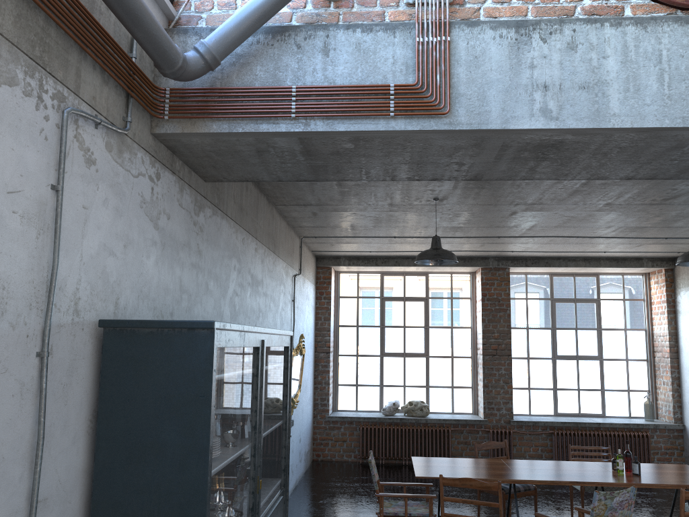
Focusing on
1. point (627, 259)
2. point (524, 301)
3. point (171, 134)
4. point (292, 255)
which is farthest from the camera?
point (524, 301)

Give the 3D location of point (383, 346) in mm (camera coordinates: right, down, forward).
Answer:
(797, 1808, 12287)

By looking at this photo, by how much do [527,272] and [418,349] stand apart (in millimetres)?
2724

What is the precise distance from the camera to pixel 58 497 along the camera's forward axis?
8.47ft

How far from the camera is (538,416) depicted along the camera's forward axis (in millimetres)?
11816

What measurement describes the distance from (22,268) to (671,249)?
1057cm

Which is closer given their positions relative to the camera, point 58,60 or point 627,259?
point 58,60

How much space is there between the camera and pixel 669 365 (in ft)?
36.5

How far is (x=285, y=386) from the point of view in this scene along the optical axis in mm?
4996

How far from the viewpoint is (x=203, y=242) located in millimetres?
4595

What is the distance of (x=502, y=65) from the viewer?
346cm

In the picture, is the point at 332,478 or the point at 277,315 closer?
the point at 277,315

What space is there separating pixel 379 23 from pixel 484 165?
120cm

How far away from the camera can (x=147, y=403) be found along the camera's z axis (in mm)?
2799

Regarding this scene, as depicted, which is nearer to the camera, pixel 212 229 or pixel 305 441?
pixel 212 229

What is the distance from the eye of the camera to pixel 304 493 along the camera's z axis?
28.8ft

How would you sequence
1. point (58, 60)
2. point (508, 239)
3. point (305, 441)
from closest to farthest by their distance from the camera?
point (58, 60), point (508, 239), point (305, 441)

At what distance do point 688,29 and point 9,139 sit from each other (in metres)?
3.54

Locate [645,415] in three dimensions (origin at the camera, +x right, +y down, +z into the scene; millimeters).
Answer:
(5702, 2963, 11301)

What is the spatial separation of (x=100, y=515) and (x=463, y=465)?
4.63 metres

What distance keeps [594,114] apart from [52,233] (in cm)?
288

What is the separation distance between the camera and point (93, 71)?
9.42 ft

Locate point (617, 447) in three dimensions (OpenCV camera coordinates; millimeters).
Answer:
(4916, 3413, 10752)
